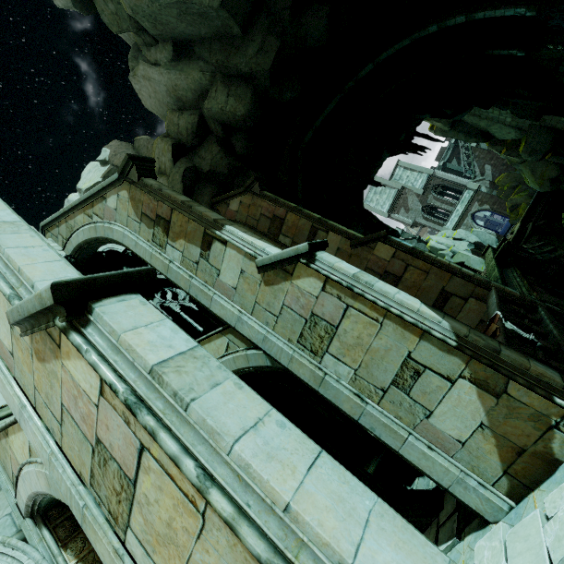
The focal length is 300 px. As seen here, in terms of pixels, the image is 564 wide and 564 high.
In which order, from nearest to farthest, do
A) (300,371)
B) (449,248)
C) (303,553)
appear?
1. (303,553)
2. (300,371)
3. (449,248)

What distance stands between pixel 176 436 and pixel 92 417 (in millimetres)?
1241

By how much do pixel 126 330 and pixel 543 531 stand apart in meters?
5.42

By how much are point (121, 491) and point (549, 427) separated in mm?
5563

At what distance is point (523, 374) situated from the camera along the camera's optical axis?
14.4 ft

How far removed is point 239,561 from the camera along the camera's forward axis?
5.84ft

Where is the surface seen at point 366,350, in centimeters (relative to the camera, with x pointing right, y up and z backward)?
(160, -130, -562)

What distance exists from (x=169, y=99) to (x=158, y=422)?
1700 centimetres

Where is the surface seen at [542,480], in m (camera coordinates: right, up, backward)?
(3.91, -2.98, -4.45)

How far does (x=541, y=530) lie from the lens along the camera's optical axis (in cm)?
371

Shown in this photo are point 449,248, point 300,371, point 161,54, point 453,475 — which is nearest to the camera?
point 453,475

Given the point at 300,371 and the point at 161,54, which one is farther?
the point at 161,54

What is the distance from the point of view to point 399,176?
4942cm

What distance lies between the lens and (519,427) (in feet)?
14.7

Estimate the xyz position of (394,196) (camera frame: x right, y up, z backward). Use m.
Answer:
(18.27, 13.89, -48.22)

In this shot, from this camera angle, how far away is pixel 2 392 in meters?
4.11

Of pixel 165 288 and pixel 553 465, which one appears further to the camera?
pixel 165 288

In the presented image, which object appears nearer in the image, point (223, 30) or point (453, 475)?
point (453, 475)

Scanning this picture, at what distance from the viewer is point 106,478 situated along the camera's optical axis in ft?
8.97

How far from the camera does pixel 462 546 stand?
5.34m

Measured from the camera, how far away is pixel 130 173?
8.71 meters

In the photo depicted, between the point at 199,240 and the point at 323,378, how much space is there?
14.8ft

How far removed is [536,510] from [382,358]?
272 cm
